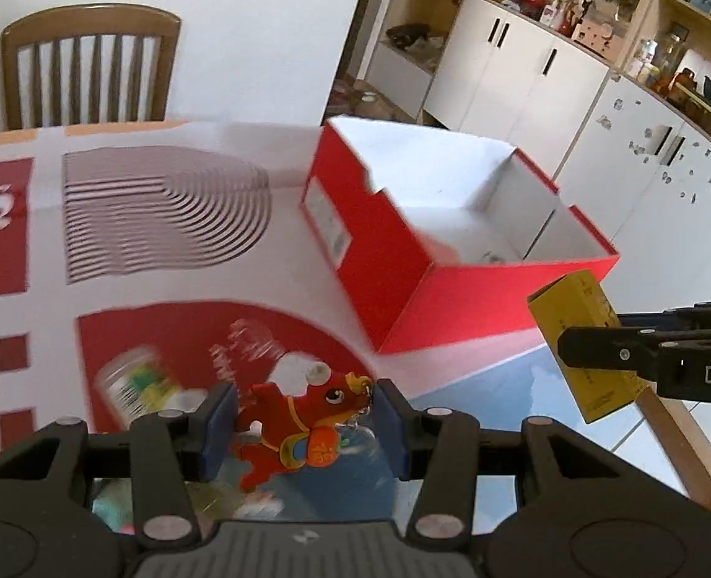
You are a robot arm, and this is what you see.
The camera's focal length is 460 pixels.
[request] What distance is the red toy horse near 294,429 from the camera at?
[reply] The camera is 143 mm from the red toy horse near 294,429.
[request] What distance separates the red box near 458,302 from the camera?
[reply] That's 364 mm.
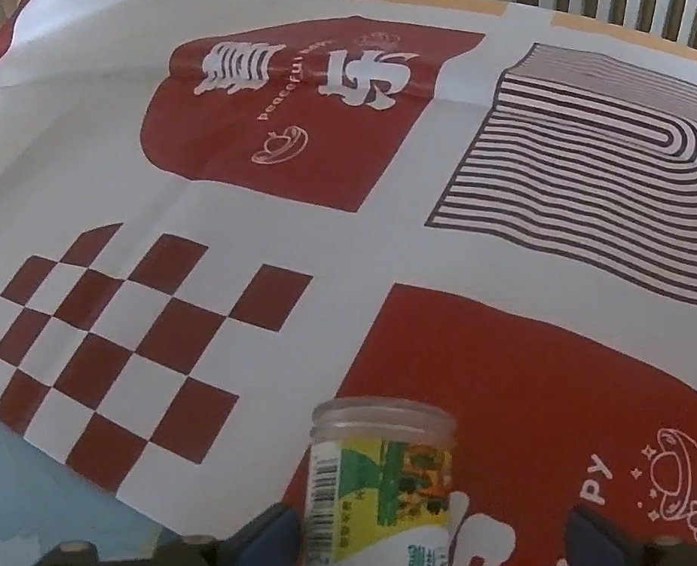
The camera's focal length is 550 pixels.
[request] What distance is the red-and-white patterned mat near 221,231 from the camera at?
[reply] The camera is 286 mm from the red-and-white patterned mat near 221,231.
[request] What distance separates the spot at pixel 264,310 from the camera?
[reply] That's 249 mm.
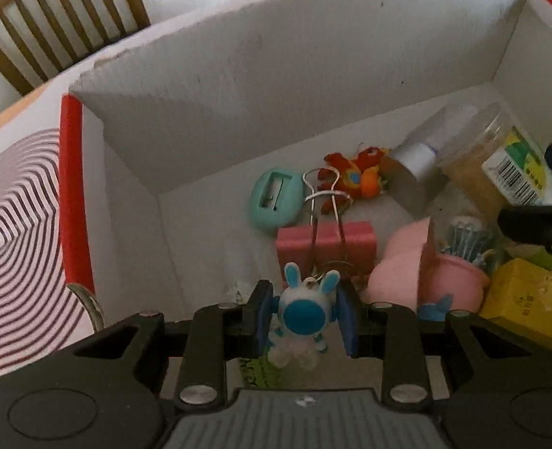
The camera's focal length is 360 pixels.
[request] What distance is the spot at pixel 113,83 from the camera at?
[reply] The camera is 141 mm from the spot at pixel 113,83.
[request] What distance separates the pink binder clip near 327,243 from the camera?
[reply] That's 171 mm.
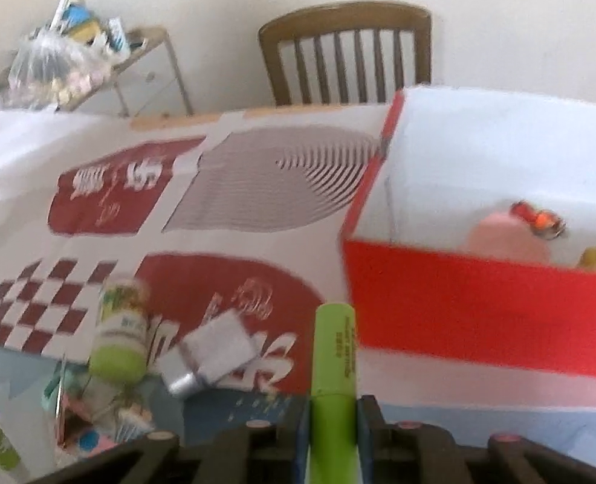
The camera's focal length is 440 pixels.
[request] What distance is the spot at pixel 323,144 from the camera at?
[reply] The camera is 526 mm from the spot at pixel 323,144.
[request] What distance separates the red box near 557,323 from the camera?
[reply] That's 230 mm.
